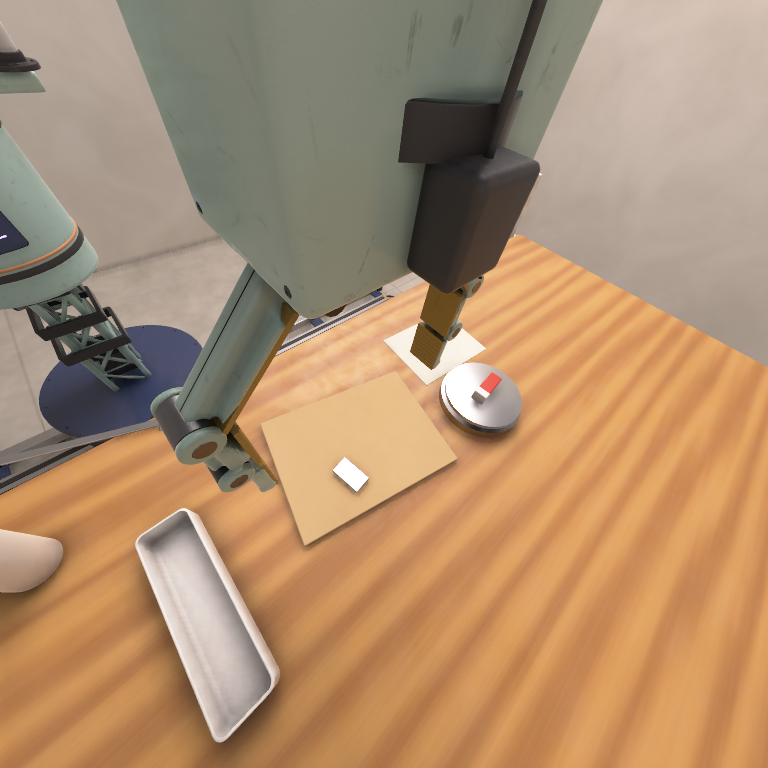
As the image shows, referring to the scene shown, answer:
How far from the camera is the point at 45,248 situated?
0.613m

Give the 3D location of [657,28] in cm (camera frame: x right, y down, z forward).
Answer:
(122.9, -159.7, 129.9)

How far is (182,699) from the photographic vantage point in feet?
0.965

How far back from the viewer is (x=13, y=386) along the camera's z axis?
1.225 meters

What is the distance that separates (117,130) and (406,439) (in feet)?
6.812

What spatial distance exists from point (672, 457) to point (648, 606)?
0.274 meters

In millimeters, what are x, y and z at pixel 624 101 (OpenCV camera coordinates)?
(1227, -1441, 1475)

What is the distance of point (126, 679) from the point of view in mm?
298

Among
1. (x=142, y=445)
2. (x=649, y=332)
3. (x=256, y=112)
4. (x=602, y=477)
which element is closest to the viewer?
(x=256, y=112)

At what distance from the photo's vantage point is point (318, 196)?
6.6 cm

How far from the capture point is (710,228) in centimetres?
147.5

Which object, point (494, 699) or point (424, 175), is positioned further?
point (494, 699)

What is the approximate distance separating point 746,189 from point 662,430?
170.0cm

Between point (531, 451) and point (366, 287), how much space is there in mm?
502

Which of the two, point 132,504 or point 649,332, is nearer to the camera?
point 132,504

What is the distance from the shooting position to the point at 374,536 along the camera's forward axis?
39.9 cm

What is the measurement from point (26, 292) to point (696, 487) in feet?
4.464

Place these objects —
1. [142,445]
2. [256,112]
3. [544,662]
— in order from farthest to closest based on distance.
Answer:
[142,445] > [544,662] > [256,112]

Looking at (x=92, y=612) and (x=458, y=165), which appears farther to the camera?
(x=92, y=612)

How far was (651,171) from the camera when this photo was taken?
5.006 ft

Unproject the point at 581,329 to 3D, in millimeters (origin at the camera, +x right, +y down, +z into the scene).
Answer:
(486, -134, 711)

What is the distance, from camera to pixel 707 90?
1285 millimetres

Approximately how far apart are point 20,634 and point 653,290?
2632 millimetres
